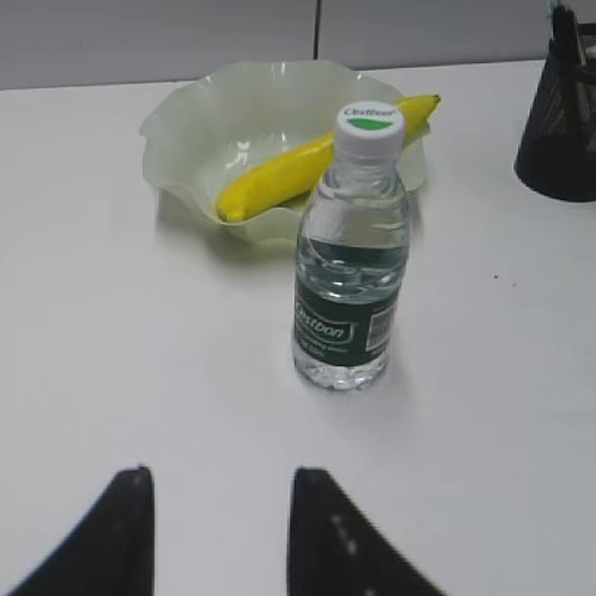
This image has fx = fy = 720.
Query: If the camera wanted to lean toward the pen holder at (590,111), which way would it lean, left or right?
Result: right
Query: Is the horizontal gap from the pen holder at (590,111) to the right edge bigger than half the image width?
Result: no
